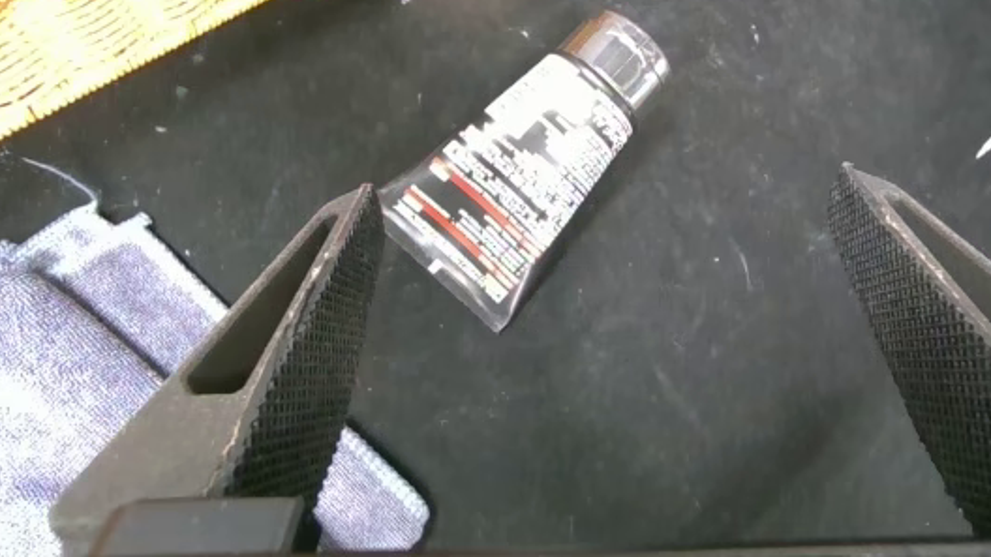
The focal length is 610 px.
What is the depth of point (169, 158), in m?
0.235
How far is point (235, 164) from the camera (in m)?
0.240
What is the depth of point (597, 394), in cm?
24.8
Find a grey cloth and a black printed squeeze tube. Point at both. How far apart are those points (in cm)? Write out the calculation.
Grey cloth: at (94, 312), depth ~ 20.8 cm
Black printed squeeze tube: at (483, 207), depth ~ 24.3 cm
Gap in the image plane ~ 13.6 cm
Depth gap = 24.3 - 20.8 = 3.5 cm
Total distance = sqrt(gap in the image plane**2 + depth gap**2) = sqrt(13.6**2 + 3.5**2) = 14.0 cm
